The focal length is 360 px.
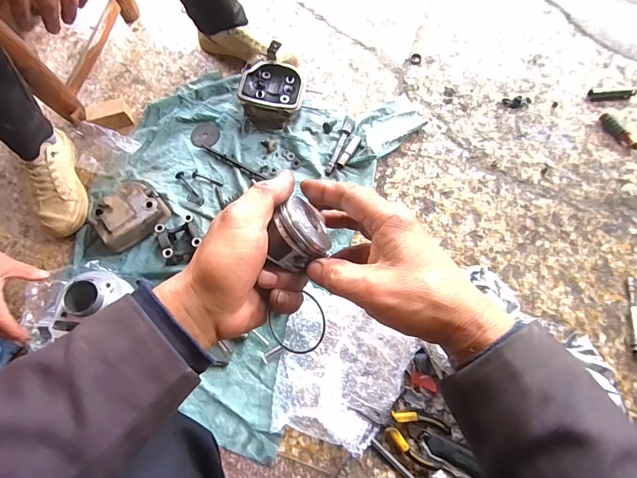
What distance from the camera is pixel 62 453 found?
7.53 inches

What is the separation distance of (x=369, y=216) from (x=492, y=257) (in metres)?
0.53

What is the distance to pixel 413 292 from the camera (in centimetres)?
20.8

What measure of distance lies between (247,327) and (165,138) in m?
0.68

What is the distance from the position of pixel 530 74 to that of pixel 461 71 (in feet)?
0.51

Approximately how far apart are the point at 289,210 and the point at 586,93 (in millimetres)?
890

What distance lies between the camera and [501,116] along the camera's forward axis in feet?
2.61

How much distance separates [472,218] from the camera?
707 millimetres

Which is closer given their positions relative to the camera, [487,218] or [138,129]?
[487,218]

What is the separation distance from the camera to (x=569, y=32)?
34.67 inches

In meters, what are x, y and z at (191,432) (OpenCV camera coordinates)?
(-0.103, 0.158, 0.290)

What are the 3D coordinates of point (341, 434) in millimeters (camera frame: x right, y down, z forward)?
(35, 302, 550)

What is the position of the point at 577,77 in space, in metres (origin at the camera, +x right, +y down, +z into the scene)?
(0.598, -0.373, 0.821)

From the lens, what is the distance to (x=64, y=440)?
192 millimetres

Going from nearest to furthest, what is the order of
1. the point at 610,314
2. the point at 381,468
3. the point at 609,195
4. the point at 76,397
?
1. the point at 76,397
2. the point at 381,468
3. the point at 610,314
4. the point at 609,195

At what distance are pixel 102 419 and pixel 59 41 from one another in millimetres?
1118

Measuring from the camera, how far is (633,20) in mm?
887

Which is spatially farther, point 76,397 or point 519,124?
point 519,124

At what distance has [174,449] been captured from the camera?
268mm

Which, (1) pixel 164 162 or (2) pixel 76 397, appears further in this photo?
(1) pixel 164 162

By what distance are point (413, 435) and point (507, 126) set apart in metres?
0.66

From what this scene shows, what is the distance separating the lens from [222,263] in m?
0.22

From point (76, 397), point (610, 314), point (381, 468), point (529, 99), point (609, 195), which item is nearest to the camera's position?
point (76, 397)
